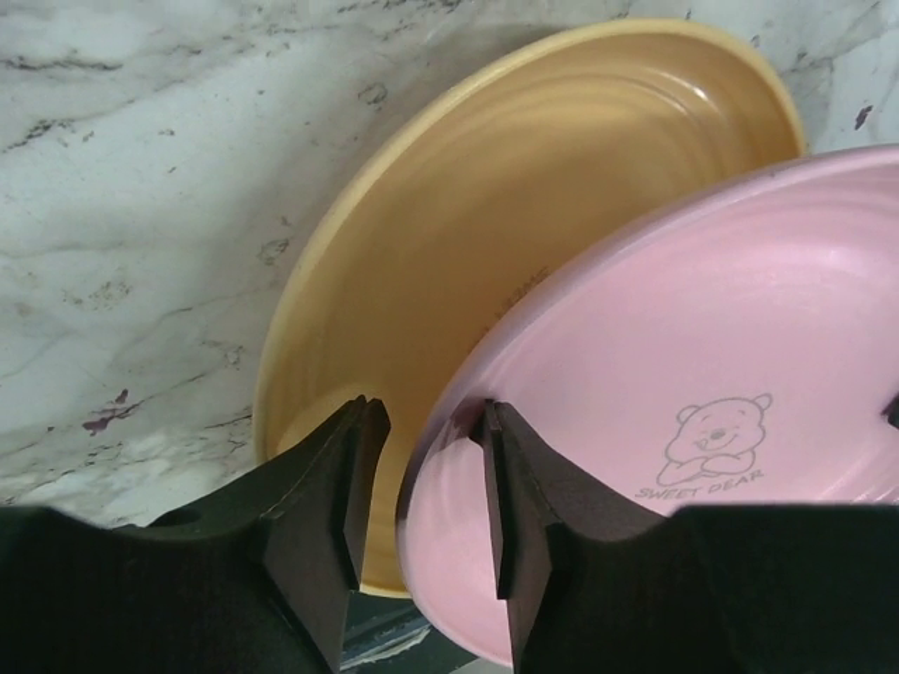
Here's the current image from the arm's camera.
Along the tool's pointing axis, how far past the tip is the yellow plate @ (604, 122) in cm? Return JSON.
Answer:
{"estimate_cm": 6.4}
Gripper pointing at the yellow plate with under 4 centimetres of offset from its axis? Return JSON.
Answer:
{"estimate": false}
